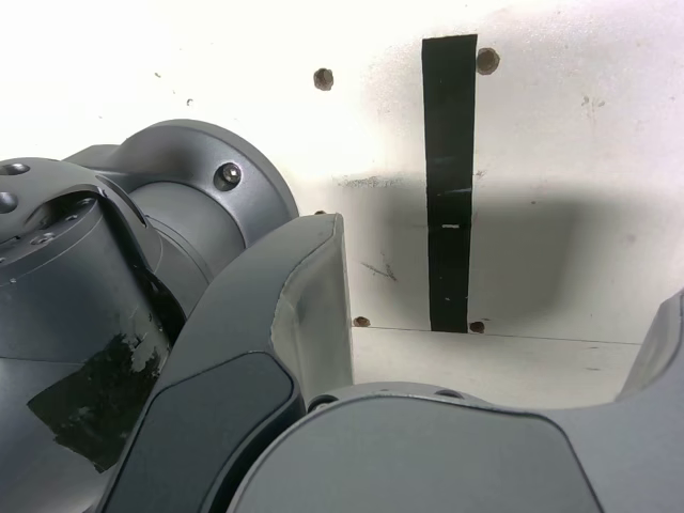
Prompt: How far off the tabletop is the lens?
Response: about 7.0in

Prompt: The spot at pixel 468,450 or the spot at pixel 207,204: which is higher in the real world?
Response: the spot at pixel 468,450

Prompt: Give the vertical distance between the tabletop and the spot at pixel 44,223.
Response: about 3.7in

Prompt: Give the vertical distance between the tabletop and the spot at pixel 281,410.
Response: about 5.5in

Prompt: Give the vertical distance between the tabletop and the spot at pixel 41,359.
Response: about 4.7in

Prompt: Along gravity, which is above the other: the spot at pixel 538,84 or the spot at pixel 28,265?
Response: the spot at pixel 28,265

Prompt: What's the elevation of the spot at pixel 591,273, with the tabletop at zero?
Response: about 0.0in

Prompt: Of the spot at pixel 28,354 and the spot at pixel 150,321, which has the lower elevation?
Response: the spot at pixel 150,321

